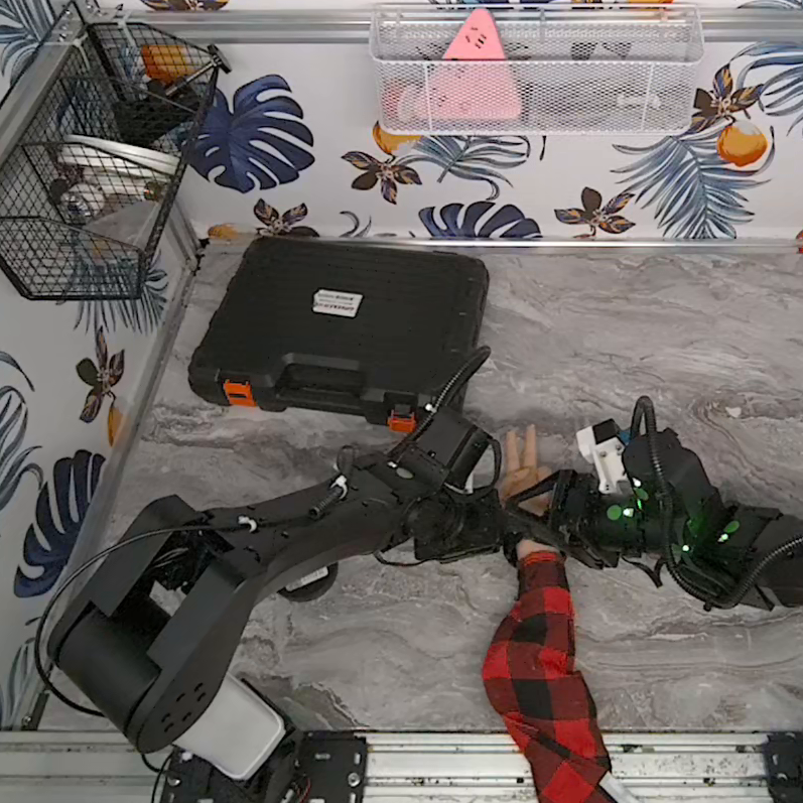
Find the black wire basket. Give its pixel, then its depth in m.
(84, 163), 0.807 m
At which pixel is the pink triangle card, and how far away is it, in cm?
(474, 82), 92.8 cm
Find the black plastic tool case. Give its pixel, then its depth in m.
(367, 325), 1.067 m
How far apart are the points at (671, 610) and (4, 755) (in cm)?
73.6
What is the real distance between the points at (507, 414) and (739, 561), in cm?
45.8
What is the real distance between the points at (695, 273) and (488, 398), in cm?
41.3
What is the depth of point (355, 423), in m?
1.025
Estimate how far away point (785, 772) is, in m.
0.757
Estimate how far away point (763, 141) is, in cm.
112.3
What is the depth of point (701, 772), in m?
0.773
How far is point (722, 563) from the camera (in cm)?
63.9
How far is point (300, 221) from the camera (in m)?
1.261
